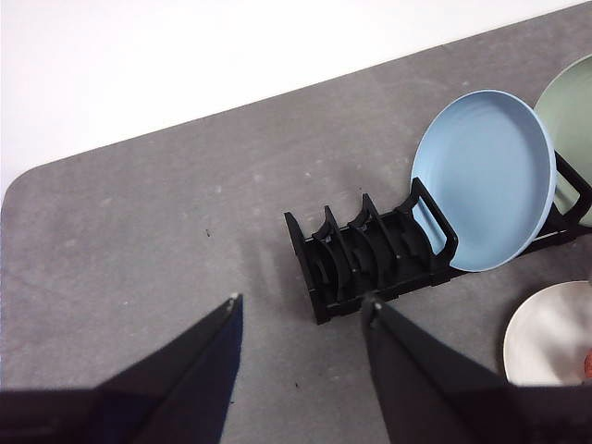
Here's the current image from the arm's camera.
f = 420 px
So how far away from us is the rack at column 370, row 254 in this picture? 53.4 cm
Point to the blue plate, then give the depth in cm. column 486, row 177, 48.3 cm
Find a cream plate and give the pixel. column 546, row 334
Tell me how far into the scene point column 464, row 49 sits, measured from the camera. 81.0 cm
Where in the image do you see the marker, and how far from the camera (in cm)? no marker visible
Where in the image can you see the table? column 140, row 232
